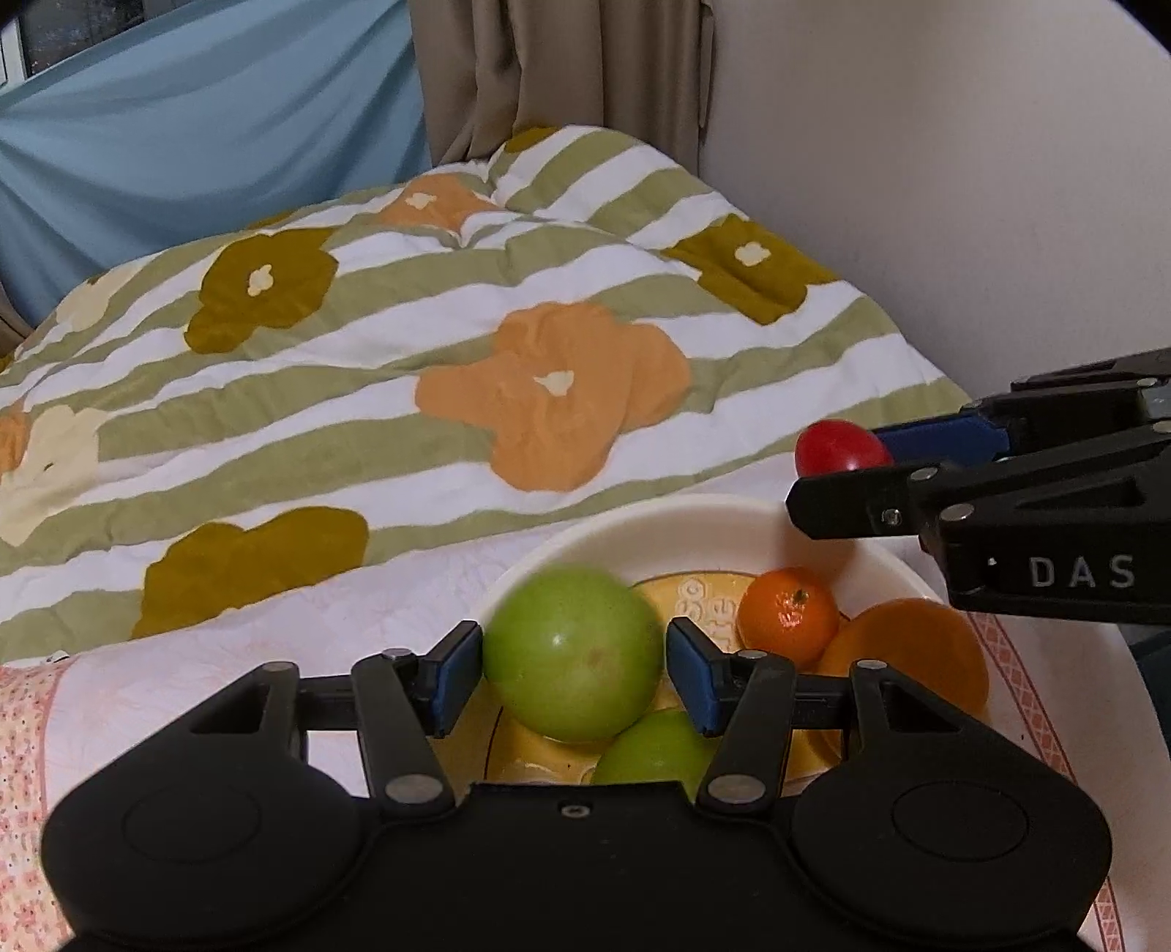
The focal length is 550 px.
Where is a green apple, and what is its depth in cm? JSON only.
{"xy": [571, 642], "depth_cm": 13.1}
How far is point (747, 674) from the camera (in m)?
0.107
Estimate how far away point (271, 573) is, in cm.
41.8
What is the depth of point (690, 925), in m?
0.041
